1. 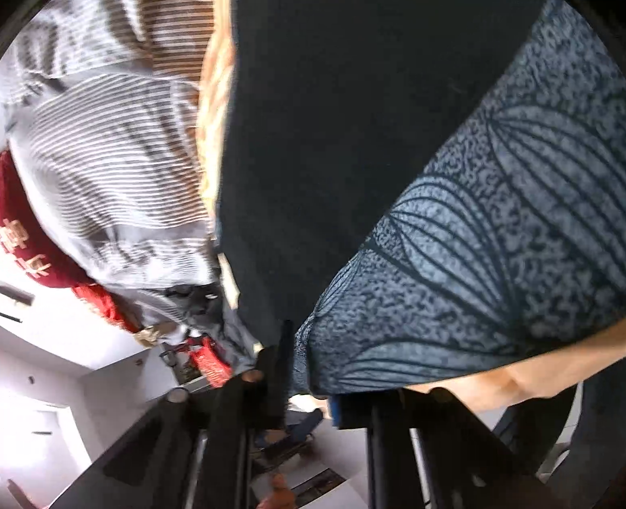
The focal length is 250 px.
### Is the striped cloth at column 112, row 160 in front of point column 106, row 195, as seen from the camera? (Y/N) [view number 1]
Y

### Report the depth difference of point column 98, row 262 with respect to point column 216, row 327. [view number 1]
Approx. -0.255 metres

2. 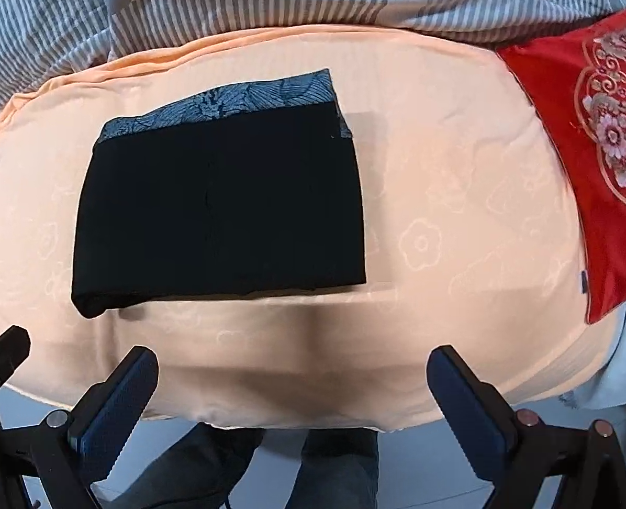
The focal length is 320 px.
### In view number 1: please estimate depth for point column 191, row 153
Approx. 0.410 metres

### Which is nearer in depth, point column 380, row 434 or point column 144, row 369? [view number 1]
Point column 380, row 434

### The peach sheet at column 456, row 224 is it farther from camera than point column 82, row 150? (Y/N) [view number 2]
N

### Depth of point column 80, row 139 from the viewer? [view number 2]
Approx. 0.360 metres

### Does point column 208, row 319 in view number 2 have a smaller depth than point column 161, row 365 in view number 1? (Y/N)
Y

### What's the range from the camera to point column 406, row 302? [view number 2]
Approx. 0.279 metres

